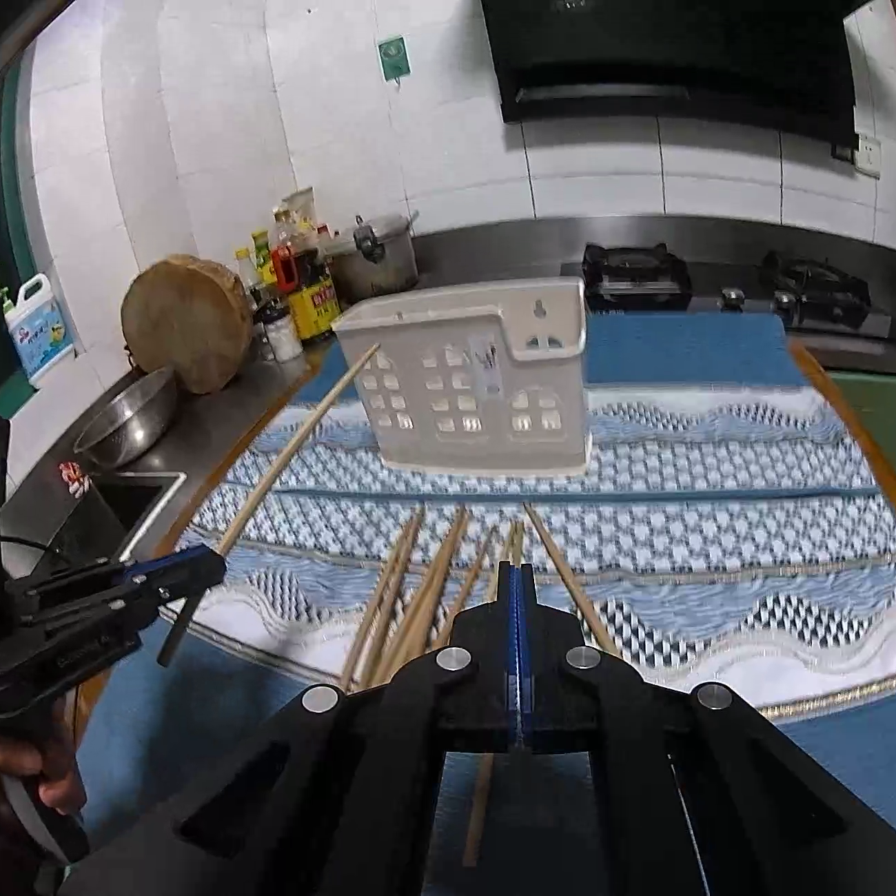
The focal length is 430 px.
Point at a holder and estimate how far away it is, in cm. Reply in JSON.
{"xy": [468, 385], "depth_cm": 30.8}
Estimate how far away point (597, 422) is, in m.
0.398
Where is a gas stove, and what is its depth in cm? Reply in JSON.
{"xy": [634, 276], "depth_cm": 72.5}
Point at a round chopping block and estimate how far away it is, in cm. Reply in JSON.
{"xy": [185, 323], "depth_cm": 61.0}
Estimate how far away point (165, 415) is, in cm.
60.4
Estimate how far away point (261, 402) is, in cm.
61.9
